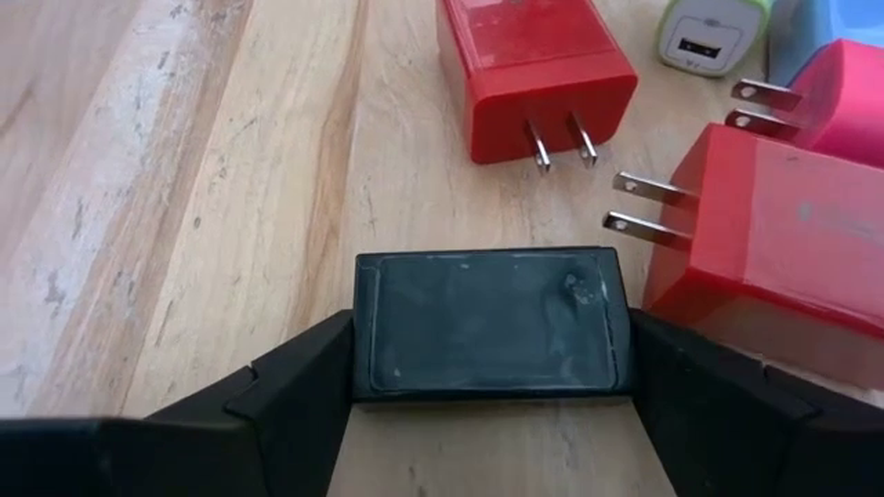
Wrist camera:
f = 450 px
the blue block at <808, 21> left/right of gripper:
right
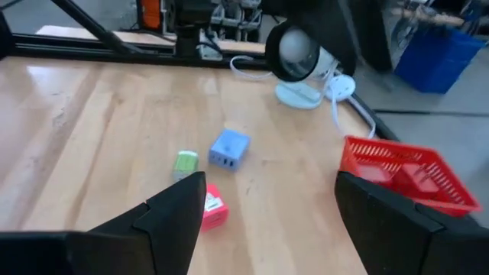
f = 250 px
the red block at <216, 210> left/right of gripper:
left
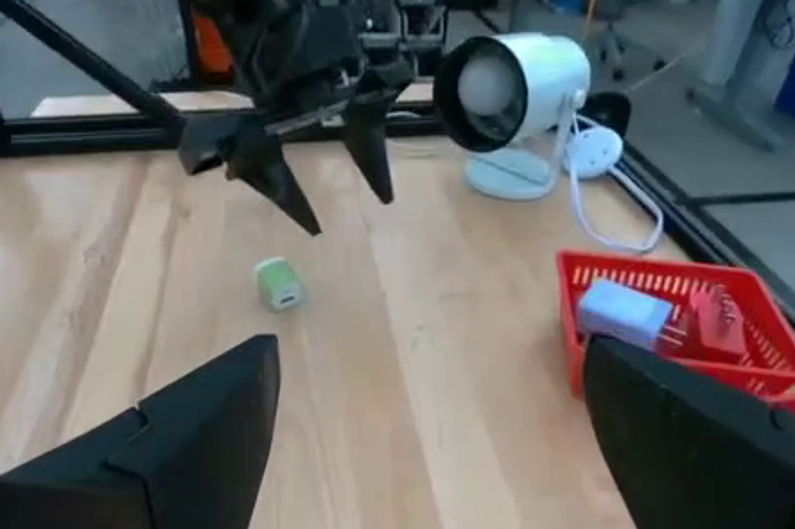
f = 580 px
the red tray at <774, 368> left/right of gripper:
right
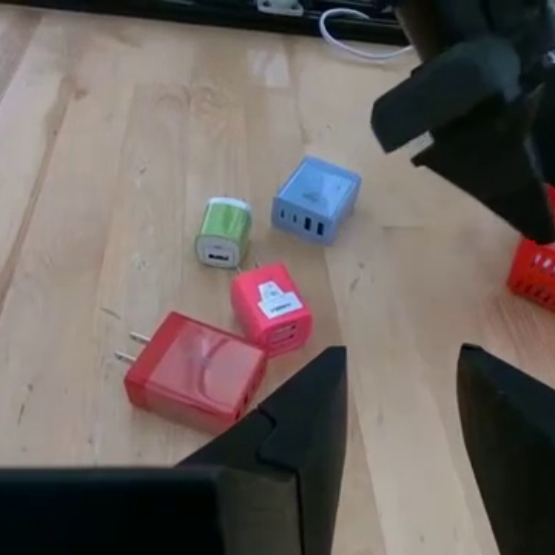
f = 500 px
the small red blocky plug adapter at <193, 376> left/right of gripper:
left
